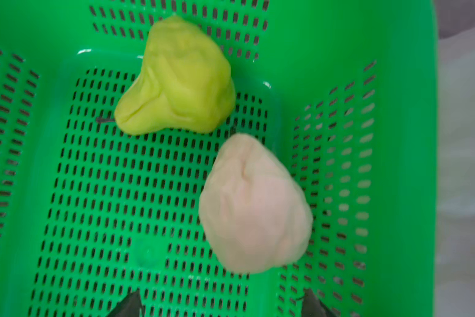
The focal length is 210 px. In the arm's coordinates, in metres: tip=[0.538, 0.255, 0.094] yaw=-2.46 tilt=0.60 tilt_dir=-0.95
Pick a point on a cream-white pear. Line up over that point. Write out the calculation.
Cream-white pear: at (252, 203)
Spot straight below the gripper: (216, 263)
Error right in the picture ~ 0.018 m
Error up in the picture ~ 0.043 m
Picture right, in the arm's axes = (cos(yaw), sin(yaw)) = (cos(-2.46), sin(-2.46)) = (-0.777, -0.630)
Picture up, in the arm's axes = (-sin(yaw), cos(yaw)) = (0.630, -0.777)
Move = error right * picture right + error up * picture up = 0.018 * (-0.777, -0.630) + 0.043 * (0.630, -0.777) = (0.013, -0.045) m
New position = tip + move = (0.538, 0.255) + (0.013, -0.045) = (0.551, 0.210) m
Distance to move = sqrt(0.013**2 + (-0.045)**2) = 0.047 m
Lined up to begin with (within 0.02 m)? 0.047 >= 0.02, so no
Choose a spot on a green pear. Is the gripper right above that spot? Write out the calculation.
Green pear: at (180, 79)
Spot straight below the gripper: (216, 263)
Error right in the picture ~ -0.025 m
Error up in the picture ~ 0.113 m
Picture right, in the arm's axes = (cos(yaw), sin(yaw)) = (cos(-2.46), sin(-2.46)) = (-0.777, -0.630)
Picture up, in the arm's axes = (-sin(yaw), cos(yaw)) = (0.630, -0.777)
Move = error right * picture right + error up * picture up = -0.025 * (-0.777, -0.630) + 0.113 * (0.630, -0.777) = (0.091, -0.072) m
New position = tip + move = (0.538, 0.255) + (0.091, -0.072) = (0.629, 0.183) m
Distance to move = sqrt(0.091**2 + (-0.072)**2) = 0.116 m
Lined up (within 0.02 m)? 0.116 >= 0.02, so no
